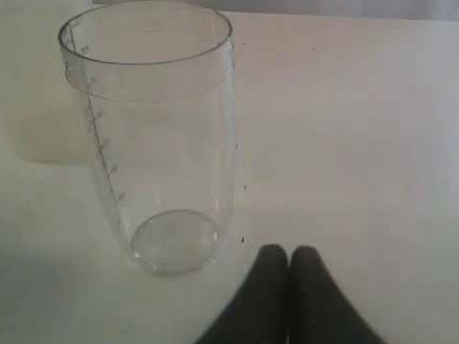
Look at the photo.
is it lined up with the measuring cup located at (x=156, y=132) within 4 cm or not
Nope
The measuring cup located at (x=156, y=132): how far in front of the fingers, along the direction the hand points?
15.1 cm along the approach axis.
